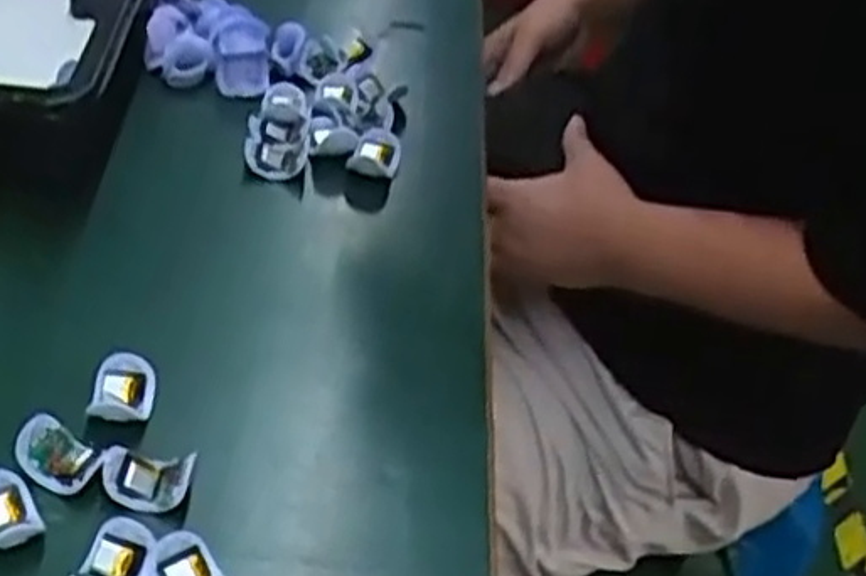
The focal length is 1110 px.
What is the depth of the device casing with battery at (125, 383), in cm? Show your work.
Edges: (92, 387), (156, 387)
True span ≈ 3.3 cm
Span in pixels = 156 − 92 = 64 px
Depth = focal length × true span ÷ span in pixels = 1110 × 3.3 ÷ 64 = 57.2 cm
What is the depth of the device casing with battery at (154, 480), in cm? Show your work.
Edges: (100, 474), (192, 474)
True span ≈ 4.5 cm
Span in pixels = 192 − 100 = 92 px
Depth = focal length × true span ÷ span in pixels = 1110 × 4.5 ÷ 92 = 54.3 cm
